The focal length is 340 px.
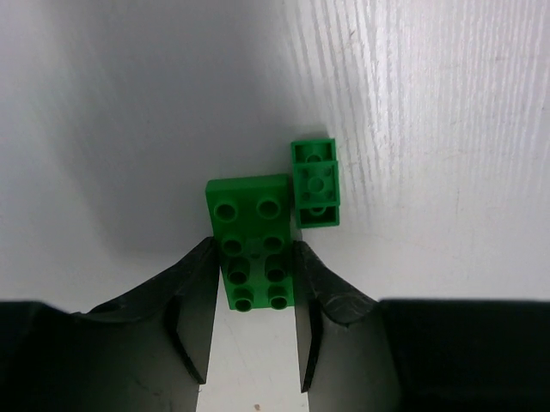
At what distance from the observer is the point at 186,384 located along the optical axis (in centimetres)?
9.0

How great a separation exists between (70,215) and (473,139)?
16.5 centimetres

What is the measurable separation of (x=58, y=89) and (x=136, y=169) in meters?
0.037

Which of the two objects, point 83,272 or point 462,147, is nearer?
point 462,147

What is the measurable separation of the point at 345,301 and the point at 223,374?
14.5cm

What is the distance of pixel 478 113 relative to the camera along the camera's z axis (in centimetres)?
12.4

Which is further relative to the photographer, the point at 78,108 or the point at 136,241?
the point at 136,241

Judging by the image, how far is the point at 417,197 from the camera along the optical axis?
14.0 cm

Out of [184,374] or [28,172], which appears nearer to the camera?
[184,374]

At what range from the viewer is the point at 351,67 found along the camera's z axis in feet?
0.376

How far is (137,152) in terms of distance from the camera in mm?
128

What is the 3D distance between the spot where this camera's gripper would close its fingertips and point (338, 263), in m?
0.039

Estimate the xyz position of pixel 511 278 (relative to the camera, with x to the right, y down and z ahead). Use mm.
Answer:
(119, 34, 163)

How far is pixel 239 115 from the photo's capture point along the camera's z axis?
122mm

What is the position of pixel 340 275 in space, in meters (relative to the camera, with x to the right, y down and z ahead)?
(0.034, 0.031, 0.160)

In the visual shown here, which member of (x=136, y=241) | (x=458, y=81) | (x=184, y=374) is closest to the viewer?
(x=184, y=374)

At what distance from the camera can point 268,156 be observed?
0.425 ft

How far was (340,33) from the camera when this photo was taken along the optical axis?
0.110 m

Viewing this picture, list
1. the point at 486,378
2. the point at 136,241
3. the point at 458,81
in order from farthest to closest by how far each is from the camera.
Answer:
the point at 136,241 > the point at 458,81 > the point at 486,378

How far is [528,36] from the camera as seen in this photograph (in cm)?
11.2

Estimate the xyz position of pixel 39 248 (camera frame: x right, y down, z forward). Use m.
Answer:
(-0.102, 0.017, 0.149)

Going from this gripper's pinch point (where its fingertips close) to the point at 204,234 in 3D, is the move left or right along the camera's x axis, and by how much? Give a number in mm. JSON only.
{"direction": "left", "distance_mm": 22}

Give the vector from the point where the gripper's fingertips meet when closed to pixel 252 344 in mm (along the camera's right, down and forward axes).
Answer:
(-4, 57, 33)

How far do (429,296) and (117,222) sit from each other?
152mm

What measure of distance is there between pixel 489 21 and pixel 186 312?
13.0 centimetres

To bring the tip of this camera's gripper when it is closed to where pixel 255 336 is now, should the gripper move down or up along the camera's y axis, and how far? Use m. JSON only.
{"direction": "down", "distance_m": 0.052}

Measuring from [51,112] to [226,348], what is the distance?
139 mm
